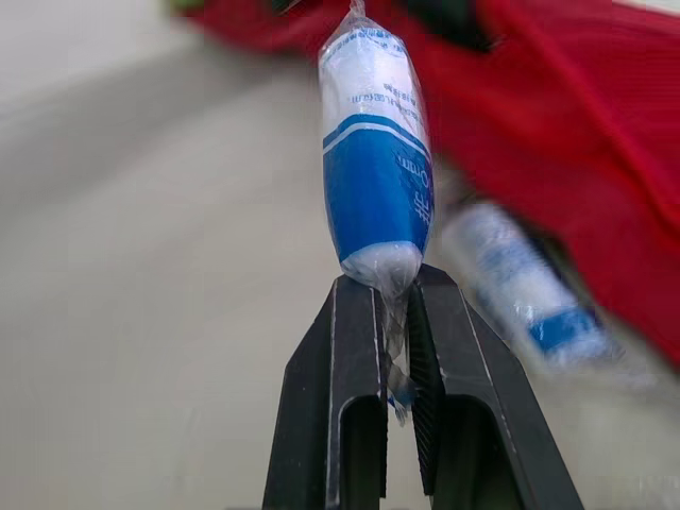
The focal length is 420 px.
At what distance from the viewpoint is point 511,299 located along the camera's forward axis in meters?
0.14

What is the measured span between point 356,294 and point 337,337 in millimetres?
12

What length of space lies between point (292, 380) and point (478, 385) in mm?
28

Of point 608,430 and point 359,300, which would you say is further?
point 608,430

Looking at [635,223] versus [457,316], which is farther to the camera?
[635,223]

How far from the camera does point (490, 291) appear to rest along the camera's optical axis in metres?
0.15

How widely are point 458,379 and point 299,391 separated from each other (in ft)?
0.08

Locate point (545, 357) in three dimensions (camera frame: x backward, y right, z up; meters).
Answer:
(-0.132, 0.066, -0.033)

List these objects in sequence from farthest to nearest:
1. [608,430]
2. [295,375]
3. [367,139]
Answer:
[608,430] > [367,139] > [295,375]

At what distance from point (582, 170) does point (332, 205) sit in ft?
0.43

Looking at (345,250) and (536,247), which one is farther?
(536,247)

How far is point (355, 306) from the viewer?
7.3 centimetres

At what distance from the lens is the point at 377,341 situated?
6.5 cm

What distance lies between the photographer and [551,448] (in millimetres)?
55

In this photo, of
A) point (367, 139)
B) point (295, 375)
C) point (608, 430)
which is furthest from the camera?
point (608, 430)

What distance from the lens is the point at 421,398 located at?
0.220ft

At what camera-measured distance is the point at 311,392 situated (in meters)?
0.06

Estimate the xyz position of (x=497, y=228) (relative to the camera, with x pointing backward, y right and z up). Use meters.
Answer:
(-0.154, 0.058, 0.010)

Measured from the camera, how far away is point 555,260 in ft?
0.52

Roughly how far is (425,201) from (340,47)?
59 millimetres

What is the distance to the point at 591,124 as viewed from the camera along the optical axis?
0.562 feet

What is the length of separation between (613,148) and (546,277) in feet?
0.23

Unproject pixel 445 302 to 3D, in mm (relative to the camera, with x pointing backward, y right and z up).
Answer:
(-74, 18, -8)
